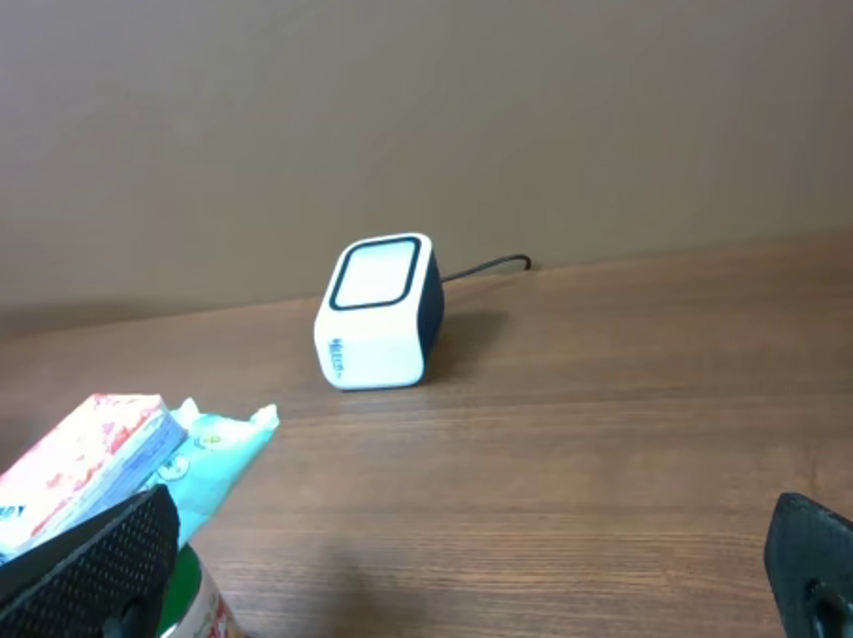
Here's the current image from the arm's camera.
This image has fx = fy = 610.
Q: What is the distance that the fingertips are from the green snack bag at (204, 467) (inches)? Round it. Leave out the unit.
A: 8
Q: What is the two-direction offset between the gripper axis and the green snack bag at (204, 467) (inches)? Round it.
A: left: 5 and down: 4
